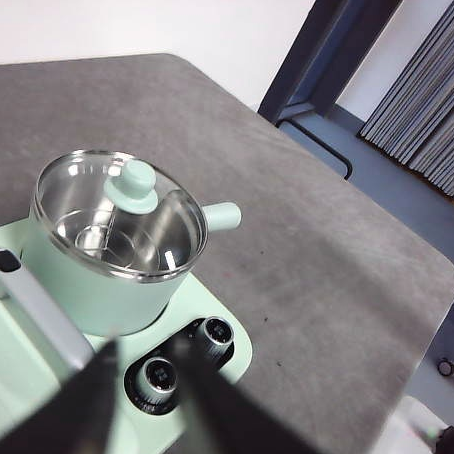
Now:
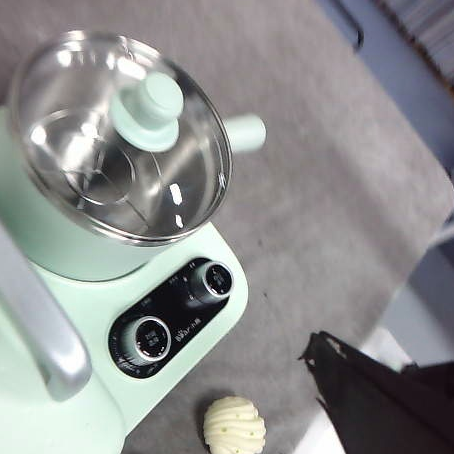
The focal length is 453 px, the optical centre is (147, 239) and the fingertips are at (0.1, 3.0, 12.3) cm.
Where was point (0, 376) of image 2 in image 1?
[30, 390]
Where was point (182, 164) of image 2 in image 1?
[166, 228]
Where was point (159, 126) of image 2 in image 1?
[142, 196]
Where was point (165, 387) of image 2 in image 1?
[181, 422]
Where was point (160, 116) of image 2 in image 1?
[140, 185]
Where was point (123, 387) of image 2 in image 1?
[140, 419]
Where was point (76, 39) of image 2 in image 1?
[79, 156]
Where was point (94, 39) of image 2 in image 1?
[90, 153]
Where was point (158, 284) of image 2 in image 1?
[165, 339]
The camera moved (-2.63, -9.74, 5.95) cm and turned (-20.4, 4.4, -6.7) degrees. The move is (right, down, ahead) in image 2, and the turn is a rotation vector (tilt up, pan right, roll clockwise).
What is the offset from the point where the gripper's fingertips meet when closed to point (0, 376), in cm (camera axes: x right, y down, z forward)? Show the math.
Match in image 1: (30, 390)
Lens distortion: small
Corrected for the turn = (30, 390) rotated by (20.4, -4.4, 6.7) degrees = (-9, 209)
Shift in y = 209 − 376 = -167 px
Pixels from centre = 209 − 239 = -30 px
Depth = (focal length × move down − pixels from centre × move ahead) / shift = (453 × (-9.74) − (-30) × 5.95) / (-167) = (-4412.22 − (-178.5)) / (-167) = -4233.72 / (-167) = 25.4 cm
Right of the camera = (x − centre x) × depth / focal length = (0 − 147) × 25.4 / 453 = -8.2 cm
Down from the camera = (y − centre y) × depth / focal length = (376 − 239) × 25.4 / 453 = 7.7 cm
From the fingertips = (right, down, depth) − fingertips = (-8.2, 7.7, 25.4) − (0.1, 3.0, 12.3) = (-8.3, 4.7, 13.1) cm
Between the fingers? no
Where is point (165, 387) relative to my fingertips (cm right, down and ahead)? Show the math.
Match in image 1: (181, 422)
Lens distortion: small
Corrected for the turn = (181, 422) rotated by (20.4, -4.4, 6.7) degrees = (134, 252)
Shift in y = 252 − 387 = -135 px
Pixels from centre = 252 − 239 = 13 px
Depth = (focal length × move down − pixels from centre × move ahead) / shift = (453 × (-9.74) − 13 × 5.95) / (-135) = (-4412.22 − 77.35) / (-135) = -4489.57 / (-135) = 33.3 cm
Right of the camera = (x − centre x) × depth / focal length = (165 − 147) × 33.3 / 453 = 1.3 cm
Down from the camera = (y − centre y) × depth / focal length = (387 − 239) × 33.3 / 453 = 10.9 cm
From the fingertips = (right, down, depth) − fingertips = (1.3, 10.9, 33.3) − (0.1, 3.0, 12.3) = (1.2, 7.9, 21.0) cm
Between the fingers? no
